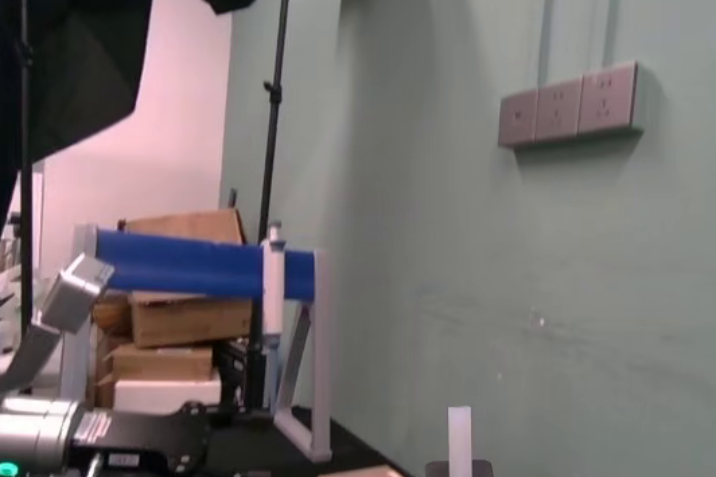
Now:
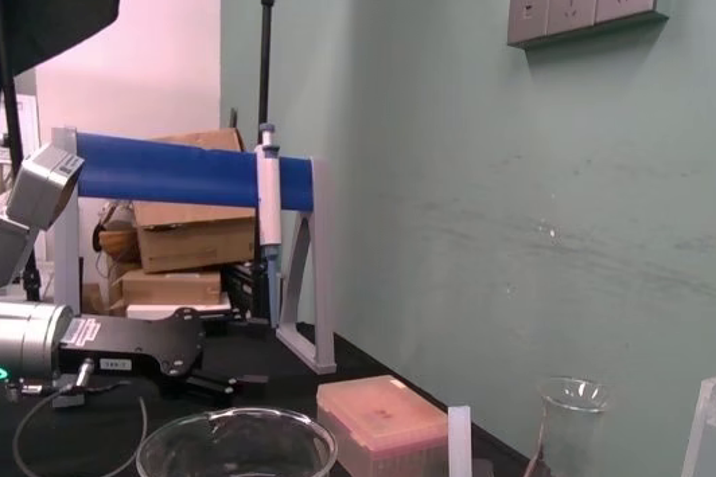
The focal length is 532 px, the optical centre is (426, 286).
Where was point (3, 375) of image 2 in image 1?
[13, 472]
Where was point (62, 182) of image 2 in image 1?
[96, 291]
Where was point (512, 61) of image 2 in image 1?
[502, 162]
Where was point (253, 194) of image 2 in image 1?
[258, 285]
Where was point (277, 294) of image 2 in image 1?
[275, 381]
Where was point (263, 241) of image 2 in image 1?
[265, 330]
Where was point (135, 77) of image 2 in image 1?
[140, 157]
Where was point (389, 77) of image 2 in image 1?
[386, 168]
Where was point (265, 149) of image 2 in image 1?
[272, 244]
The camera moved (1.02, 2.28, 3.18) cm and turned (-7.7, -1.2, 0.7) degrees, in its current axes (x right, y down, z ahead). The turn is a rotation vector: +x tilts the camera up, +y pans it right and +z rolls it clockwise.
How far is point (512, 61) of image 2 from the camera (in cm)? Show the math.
Match in image 1: (502, 162)
Lens distortion: small
With the camera's turn undone = (502, 162) rotated by (7.7, 1.2, -0.7) degrees = (515, 82)
Parallax in y = 82 - 61 = 21 px
Pixels from centre = 82 - 286 = -204 px
Depth = (focal length * move down - pixels from centre * move ahead) / parallax = (532 * 2.28 - (-204) * 3.18) / 21 = (1212.96 - (-648.72)) / 21 = 1861.68 / 21 = 88.7 cm
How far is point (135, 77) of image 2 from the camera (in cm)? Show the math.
Match in image 1: (140, 157)
Lens distortion: small
With the camera's turn undone = (140, 157) rotated by (7.7, 1.2, -0.7) degrees = (140, 84)
Parallax in y = 84 - 77 = 7 px, too small to triangulate
Depth: about 232.3 cm
